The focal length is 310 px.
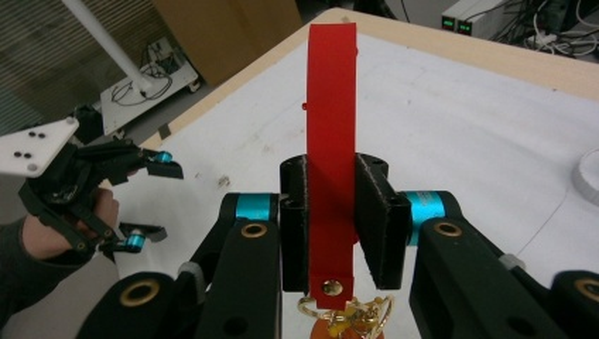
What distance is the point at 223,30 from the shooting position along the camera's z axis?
5.623 ft

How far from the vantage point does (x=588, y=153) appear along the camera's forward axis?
0.860 feet

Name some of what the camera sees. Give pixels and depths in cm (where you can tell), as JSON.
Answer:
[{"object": "white mat", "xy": [458, 119], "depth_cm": 34.6}, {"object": "red strap", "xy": [332, 141], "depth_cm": 9.8}, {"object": "gold ring", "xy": [346, 310]}]

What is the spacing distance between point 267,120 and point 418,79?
8.61 inches

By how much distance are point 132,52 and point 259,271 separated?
2.518m

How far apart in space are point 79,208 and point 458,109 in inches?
16.11

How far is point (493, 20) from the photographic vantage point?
1254mm

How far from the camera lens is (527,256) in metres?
0.241

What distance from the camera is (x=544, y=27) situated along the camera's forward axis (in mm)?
1240

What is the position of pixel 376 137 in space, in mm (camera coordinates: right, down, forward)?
(93, -38, 370)

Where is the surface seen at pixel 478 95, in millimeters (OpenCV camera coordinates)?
(209, -86, 357)

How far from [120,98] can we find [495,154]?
225.1cm

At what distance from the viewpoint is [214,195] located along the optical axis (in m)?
0.403

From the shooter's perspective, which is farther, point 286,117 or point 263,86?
point 263,86

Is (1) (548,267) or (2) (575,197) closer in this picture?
(1) (548,267)

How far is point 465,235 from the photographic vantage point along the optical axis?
6.5cm

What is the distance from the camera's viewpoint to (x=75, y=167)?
0.301m

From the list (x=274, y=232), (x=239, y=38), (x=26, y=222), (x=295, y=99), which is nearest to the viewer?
(x=274, y=232)
